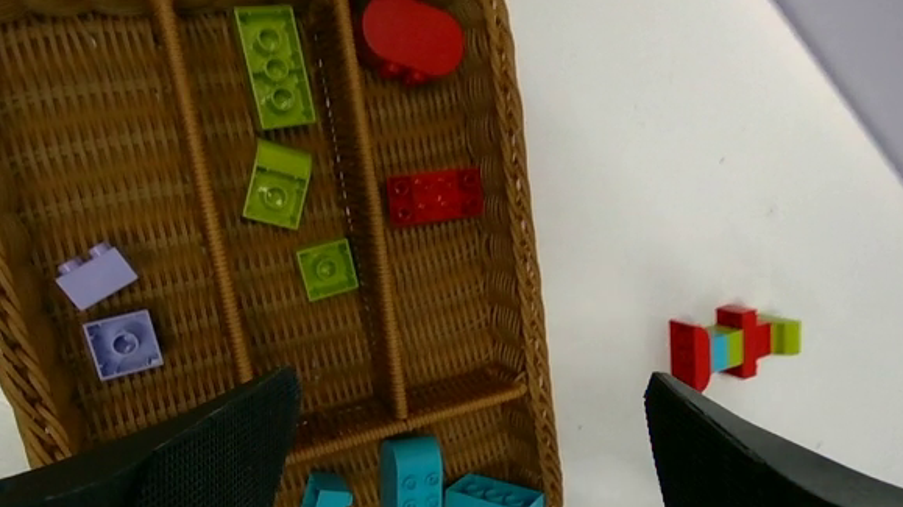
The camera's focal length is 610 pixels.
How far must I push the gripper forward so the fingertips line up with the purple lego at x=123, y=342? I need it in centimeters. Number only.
11.1
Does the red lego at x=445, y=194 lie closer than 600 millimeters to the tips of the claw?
Yes
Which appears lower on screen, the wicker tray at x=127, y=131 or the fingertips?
The fingertips
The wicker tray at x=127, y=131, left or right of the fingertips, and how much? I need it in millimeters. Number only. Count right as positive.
-200
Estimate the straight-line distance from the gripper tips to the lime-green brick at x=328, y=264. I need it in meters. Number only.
0.250
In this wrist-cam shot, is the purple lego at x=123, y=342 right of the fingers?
No
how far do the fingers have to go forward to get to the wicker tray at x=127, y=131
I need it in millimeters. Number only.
203
